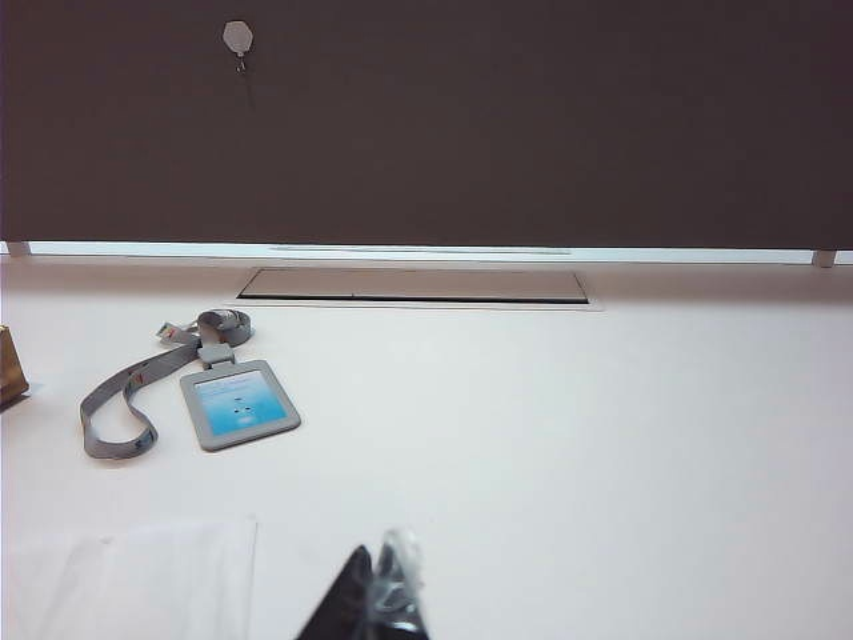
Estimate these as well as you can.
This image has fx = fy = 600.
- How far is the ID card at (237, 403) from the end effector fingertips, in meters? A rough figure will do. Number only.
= 0.38
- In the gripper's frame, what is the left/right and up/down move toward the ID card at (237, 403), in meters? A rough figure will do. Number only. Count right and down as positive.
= [-0.14, 0.21]
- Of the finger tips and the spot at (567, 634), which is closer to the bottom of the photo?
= the spot at (567, 634)
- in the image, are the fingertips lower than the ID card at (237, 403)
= yes
